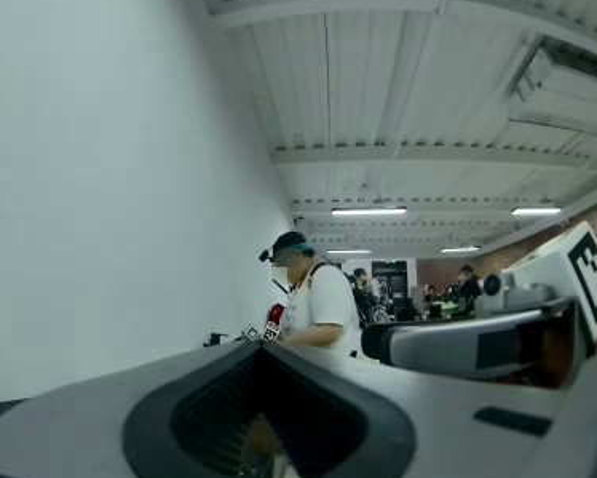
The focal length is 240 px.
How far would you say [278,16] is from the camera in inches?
47.14

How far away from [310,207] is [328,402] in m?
4.579

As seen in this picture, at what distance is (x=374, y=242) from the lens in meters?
5.481

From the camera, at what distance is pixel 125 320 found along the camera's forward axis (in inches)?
25.43

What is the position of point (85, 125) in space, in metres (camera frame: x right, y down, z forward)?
(-0.579, -0.311, 0.462)

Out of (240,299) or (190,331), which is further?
(240,299)

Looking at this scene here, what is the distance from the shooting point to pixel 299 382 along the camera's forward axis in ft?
0.265

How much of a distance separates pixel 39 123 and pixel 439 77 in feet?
8.863

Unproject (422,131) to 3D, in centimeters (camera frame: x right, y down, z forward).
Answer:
(148.9, -121.9, 259.3)

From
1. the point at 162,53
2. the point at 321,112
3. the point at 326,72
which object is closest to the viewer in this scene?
the point at 162,53

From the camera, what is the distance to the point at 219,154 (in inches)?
55.87

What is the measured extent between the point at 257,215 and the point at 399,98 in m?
1.835

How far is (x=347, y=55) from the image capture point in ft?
5.498

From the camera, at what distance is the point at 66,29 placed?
31.7 cm

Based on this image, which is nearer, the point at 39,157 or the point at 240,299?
the point at 39,157

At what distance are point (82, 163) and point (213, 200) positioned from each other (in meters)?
0.868

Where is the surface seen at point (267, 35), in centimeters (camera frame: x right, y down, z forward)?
(-18.3, -154.9, 147.4)

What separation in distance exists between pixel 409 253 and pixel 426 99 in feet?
12.662

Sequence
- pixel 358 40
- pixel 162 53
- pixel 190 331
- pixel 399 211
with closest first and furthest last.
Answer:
1. pixel 162 53
2. pixel 190 331
3. pixel 358 40
4. pixel 399 211

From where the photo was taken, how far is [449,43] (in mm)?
1472

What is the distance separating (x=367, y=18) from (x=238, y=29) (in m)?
0.965

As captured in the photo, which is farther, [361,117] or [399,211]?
[399,211]

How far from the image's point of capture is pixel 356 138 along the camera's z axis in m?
2.767
